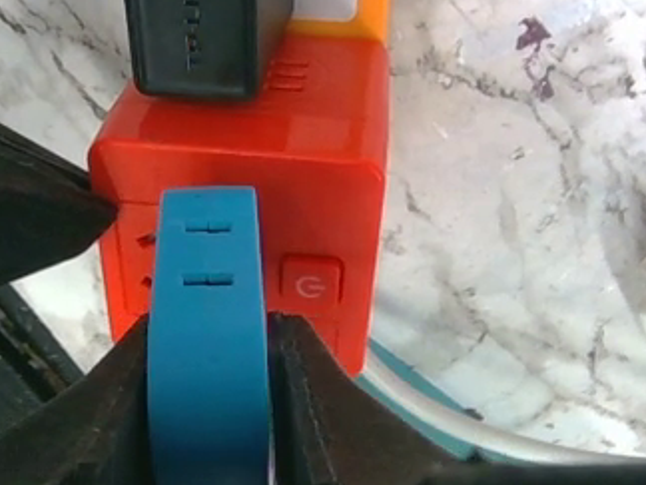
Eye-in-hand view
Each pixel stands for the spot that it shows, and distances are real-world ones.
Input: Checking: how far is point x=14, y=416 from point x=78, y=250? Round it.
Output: Looks like 23 cm.
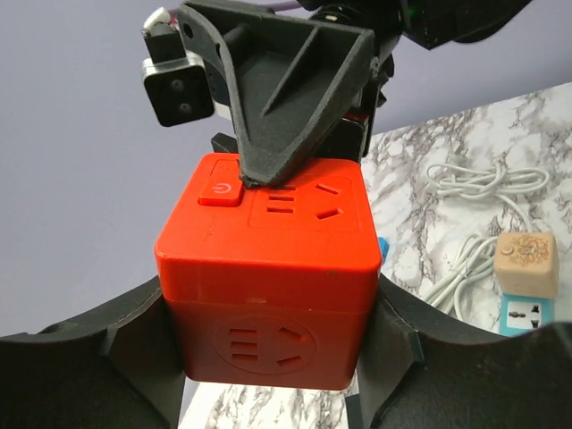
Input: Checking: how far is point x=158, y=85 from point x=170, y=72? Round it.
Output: Looks like 1 cm.
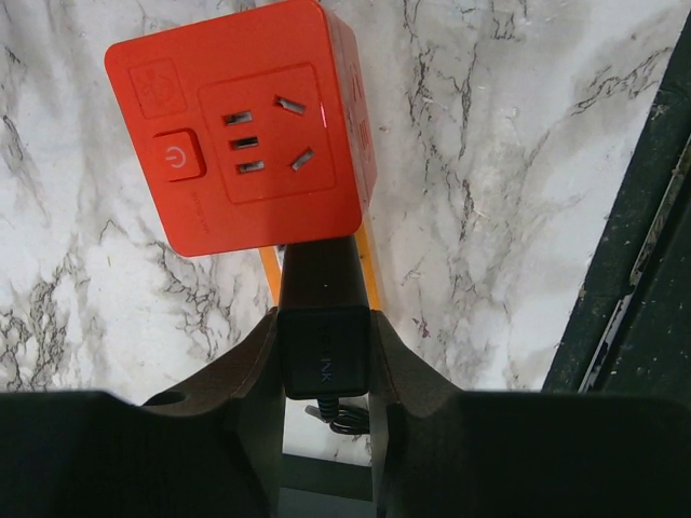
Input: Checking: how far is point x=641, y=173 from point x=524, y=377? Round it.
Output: Looks like 12 cm.
